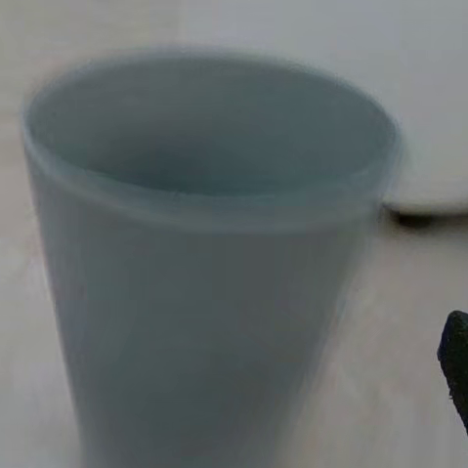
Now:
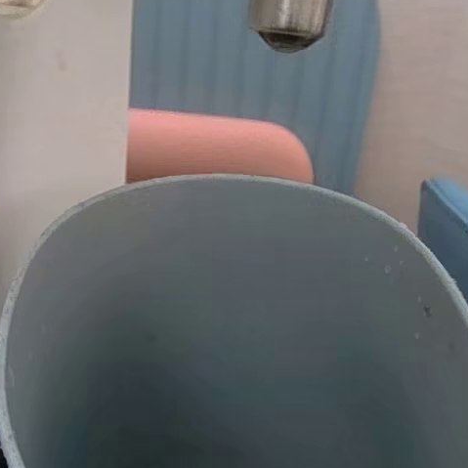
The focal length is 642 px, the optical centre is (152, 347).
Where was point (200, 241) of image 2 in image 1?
out of view
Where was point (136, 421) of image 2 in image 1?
out of view
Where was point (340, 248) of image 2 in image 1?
out of view
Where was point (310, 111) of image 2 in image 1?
out of view
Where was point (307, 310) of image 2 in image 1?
out of view
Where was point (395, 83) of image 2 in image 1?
out of view
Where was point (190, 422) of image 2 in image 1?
out of view
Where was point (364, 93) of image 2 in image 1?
out of view
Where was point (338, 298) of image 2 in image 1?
out of view
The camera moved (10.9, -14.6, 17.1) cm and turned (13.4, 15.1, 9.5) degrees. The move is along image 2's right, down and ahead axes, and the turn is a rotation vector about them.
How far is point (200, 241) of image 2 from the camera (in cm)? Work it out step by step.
In image 1: out of view, so can't triangulate
Depth: about 12.7 cm
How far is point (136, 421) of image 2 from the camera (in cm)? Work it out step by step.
In image 1: out of view, so can't triangulate
Depth: about 15.0 cm
